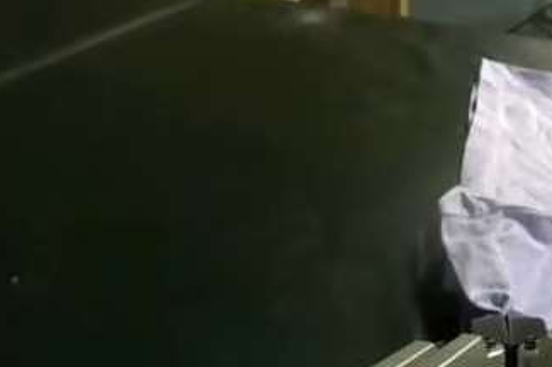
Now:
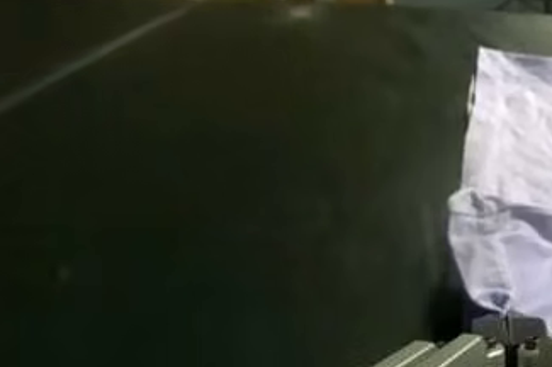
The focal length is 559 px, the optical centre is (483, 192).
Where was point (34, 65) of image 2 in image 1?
[25, 46]
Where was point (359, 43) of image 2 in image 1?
[367, 53]
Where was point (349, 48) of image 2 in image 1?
[356, 57]
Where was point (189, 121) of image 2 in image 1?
[179, 120]
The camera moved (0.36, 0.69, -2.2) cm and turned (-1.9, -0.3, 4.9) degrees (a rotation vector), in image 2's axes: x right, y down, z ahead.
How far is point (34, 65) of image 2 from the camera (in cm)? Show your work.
In image 1: (25, 46)
Lens distortion: small
With the camera's turn undone = (25, 46) rotated by (1.9, 0.3, -4.9) degrees = (15, 67)
Parallax in x = 15 − 34 = -19 px
Pixels from centre = 15 − 483 = -468 px
Depth = (focal length × move right − pixels from centre × move ahead) ÷ parallax = (559 × 0.36 − (-468) × (-2.2)) ÷ (-19) = (201.24 − 1029.6) ÷ (-19) = -828.36 ÷ (-19) = 43.6 cm
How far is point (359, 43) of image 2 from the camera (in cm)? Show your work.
In image 1: (367, 53)
Lens distortion: small
With the camera's turn undone = (367, 53) rotated by (1.9, 0.3, -4.9) degrees = (357, 44)
Parallax in x = 357 − 359 = -2 px, too small to triangulate
Depth by eye ≈ 52.3 cm
